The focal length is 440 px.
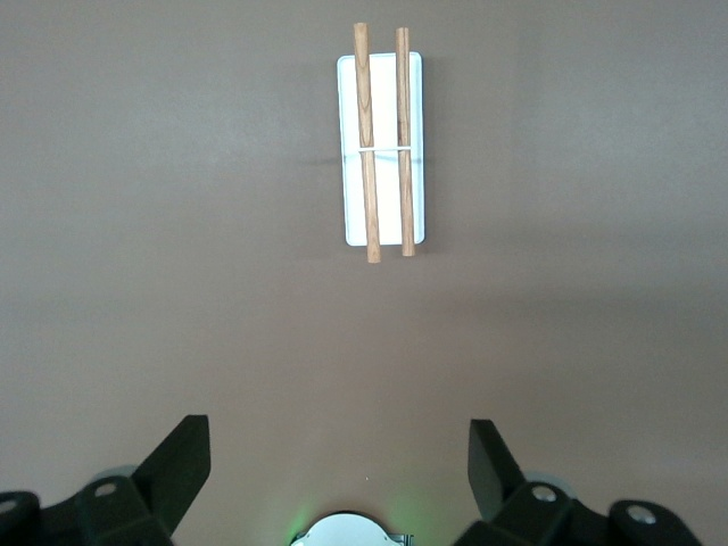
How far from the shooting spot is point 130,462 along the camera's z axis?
27.35 inches

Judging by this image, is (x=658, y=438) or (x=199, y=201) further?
(x=658, y=438)

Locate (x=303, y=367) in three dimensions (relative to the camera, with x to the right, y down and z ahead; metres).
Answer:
(-0.095, 0.132, 0.649)

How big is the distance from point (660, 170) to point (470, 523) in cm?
59.1

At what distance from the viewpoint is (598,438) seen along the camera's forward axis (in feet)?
2.159

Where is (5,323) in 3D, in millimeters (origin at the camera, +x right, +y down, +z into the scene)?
(-537, 68, 647)

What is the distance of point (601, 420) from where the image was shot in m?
0.651

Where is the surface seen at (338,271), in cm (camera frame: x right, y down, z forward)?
(-4.1, -0.9, 61.5)

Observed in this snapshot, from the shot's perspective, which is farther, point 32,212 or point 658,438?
point 658,438

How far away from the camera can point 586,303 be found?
61.3cm

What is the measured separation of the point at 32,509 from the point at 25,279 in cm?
67.9

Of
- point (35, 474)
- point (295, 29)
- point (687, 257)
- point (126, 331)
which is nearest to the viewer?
point (295, 29)

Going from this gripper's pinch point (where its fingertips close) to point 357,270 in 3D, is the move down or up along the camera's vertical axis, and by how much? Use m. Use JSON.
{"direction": "up", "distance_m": 0.073}

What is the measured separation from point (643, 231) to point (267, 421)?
1.965ft

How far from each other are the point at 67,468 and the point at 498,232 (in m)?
0.761

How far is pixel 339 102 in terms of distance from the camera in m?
0.562

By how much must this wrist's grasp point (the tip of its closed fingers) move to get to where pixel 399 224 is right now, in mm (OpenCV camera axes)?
(50, -127, 375)

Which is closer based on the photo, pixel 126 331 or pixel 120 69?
pixel 120 69

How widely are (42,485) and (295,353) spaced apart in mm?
482

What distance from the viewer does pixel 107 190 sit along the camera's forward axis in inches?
23.61

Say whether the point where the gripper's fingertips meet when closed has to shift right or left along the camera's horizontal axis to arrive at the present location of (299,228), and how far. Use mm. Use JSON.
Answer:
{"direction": "left", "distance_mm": 82}

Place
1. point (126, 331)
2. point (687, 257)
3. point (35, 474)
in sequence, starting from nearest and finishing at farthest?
point (687, 257) < point (126, 331) < point (35, 474)

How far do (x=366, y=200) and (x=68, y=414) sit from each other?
58.9 centimetres

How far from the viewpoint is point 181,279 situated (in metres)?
0.624

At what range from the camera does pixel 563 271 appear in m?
0.604

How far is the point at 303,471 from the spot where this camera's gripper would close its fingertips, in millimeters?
584

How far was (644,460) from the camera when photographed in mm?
664
